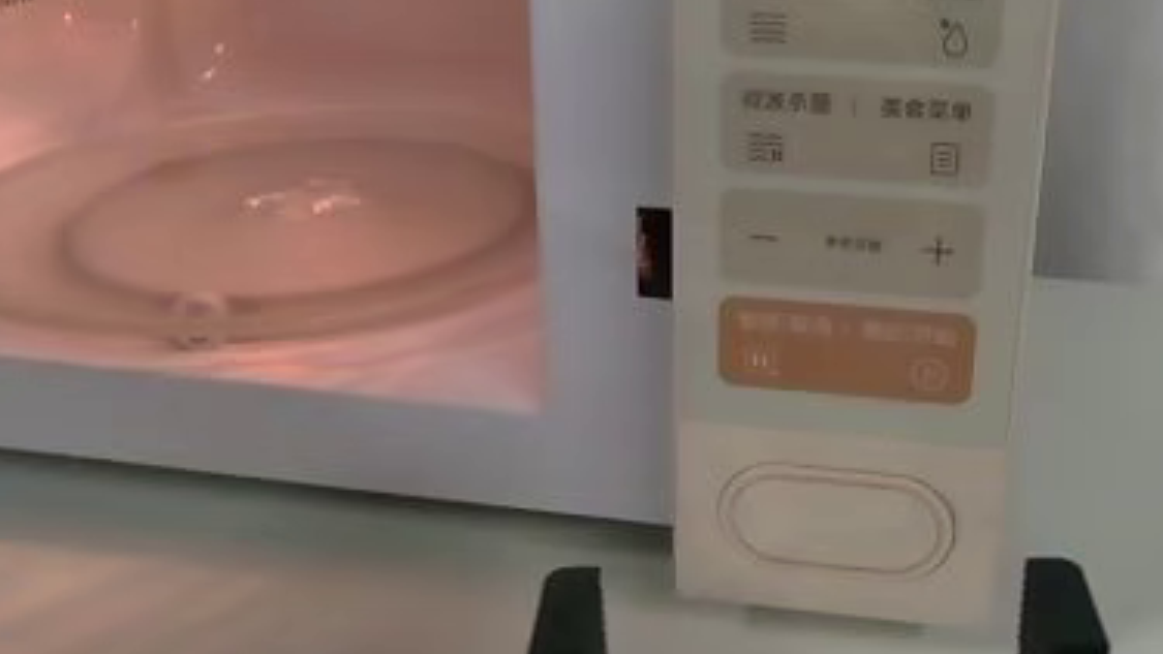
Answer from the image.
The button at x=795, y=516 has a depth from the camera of 30cm.
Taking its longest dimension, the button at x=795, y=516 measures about 6cm.
